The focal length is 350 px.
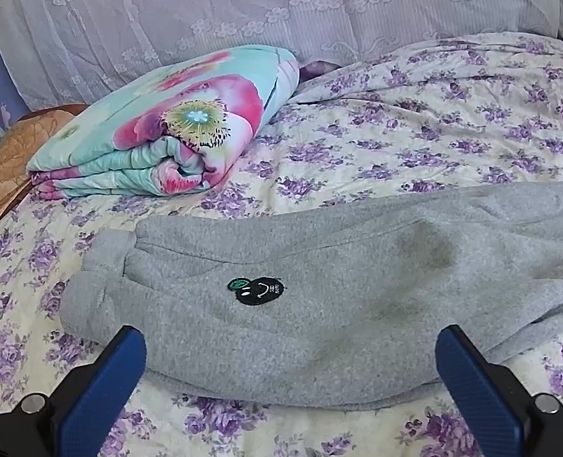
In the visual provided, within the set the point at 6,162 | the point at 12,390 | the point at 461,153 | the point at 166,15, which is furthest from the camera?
the point at 166,15

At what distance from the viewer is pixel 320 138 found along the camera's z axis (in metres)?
0.55

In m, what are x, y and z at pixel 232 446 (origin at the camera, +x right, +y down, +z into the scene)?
(-0.032, 0.142, 0.197)

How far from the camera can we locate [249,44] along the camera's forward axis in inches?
28.17

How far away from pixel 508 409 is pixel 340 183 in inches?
15.47

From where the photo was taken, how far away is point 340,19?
0.65m

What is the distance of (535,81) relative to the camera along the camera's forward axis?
0.47 metres

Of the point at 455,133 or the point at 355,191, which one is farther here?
the point at 455,133

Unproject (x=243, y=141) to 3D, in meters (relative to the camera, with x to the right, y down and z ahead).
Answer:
(-0.055, -0.126, 0.501)

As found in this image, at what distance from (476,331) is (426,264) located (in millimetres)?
86

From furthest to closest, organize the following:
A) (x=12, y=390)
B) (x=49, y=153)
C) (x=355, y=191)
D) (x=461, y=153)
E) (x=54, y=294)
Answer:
1. (x=49, y=153)
2. (x=461, y=153)
3. (x=355, y=191)
4. (x=54, y=294)
5. (x=12, y=390)

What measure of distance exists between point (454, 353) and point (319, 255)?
21.9 cm

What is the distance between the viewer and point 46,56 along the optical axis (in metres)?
0.78

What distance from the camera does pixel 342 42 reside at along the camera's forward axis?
2.241ft

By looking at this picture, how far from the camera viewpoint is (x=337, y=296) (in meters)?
0.27

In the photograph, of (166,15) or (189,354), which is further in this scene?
(166,15)

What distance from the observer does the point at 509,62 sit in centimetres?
50.3

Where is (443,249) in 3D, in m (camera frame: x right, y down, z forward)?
(0.131, 0.017, 0.266)

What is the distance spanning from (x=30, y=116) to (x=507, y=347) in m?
1.15

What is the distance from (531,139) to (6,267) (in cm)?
81.6

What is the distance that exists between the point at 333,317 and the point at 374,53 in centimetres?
62.3

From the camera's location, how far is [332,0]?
2.053 feet

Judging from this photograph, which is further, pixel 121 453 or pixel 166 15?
pixel 166 15
